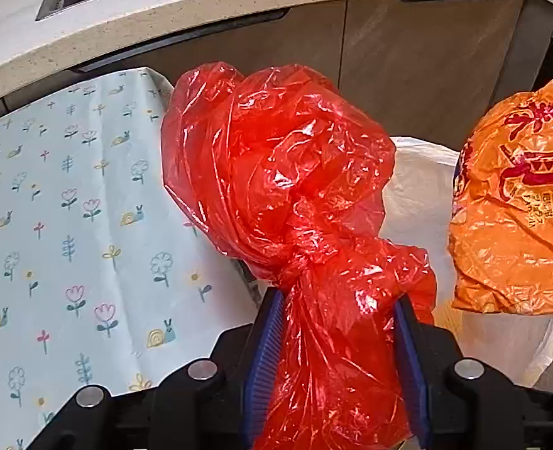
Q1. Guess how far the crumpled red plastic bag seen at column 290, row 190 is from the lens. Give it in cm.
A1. Around 12 centimetres

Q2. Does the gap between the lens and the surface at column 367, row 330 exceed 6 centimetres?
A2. Yes

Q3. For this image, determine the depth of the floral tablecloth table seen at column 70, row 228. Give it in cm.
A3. Around 27 centimetres

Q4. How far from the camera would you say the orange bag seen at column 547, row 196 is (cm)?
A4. Around 14 centimetres

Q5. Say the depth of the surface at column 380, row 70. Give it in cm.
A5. Around 64 centimetres

